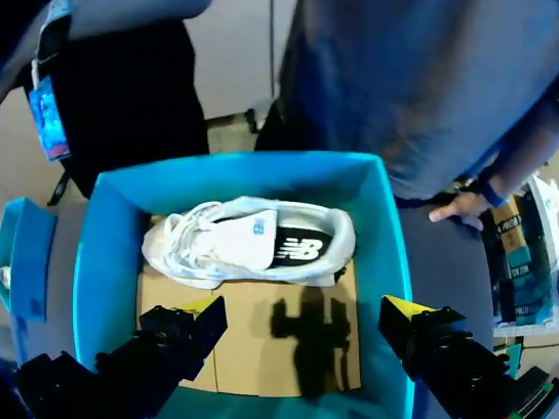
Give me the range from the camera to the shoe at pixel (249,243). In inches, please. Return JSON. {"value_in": 8.6}
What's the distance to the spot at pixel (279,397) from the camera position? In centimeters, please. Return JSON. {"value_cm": 21.6}
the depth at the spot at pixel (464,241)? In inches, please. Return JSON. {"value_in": 12.2}
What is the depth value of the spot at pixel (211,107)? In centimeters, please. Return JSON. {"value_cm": 133.6}
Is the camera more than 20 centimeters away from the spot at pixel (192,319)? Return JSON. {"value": false}
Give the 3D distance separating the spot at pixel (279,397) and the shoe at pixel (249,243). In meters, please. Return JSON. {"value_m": 0.228}
